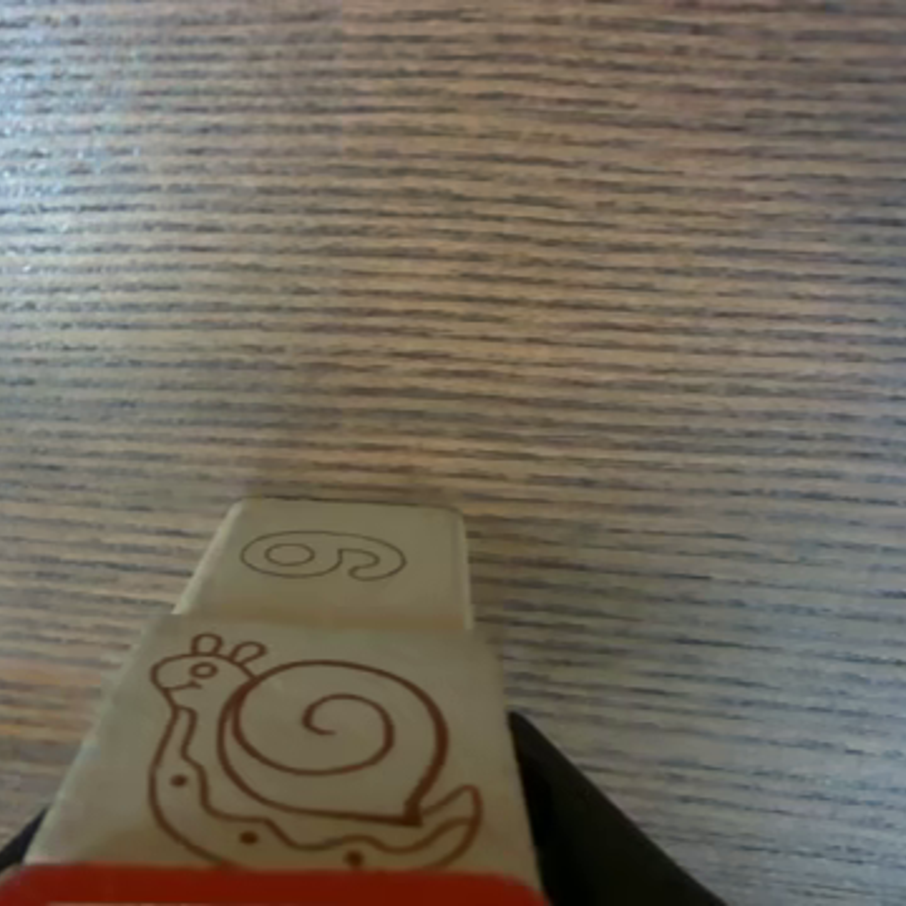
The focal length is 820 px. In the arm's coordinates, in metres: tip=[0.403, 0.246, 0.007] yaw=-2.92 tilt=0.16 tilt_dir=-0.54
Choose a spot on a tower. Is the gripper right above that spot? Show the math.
Tower: at (310, 731)
Spot straight below the gripper: (351, 657)
Error right in the picture ≈ 0.002 m
Error up in the picture ≈ 0.022 m, ignoring height (the point only appears below the landing spot because of the viewpoint)
Picture right, in the arm's axes = (cos(yaw), sin(yaw)) = (cos(-2.92), sin(-2.92)) = (-0.976, -0.220)
Picture up, in the arm's axes = (-sin(yaw), cos(yaw)) = (0.220, -0.976)
Move = error right × picture right + error up × picture up = 0.002 × (-0.976, -0.220) + 0.022 × (0.220, -0.976) = (0.003, -0.022) m
Goal = tip + move = (0.403, 0.246) + (0.003, -0.022) = (0.406, 0.224) m
Length of the move = √(0.003² + (-0.022)²) = 0.022 m
Lined up (within 0.02 m)? 0.022 ≥ 0.02, so no
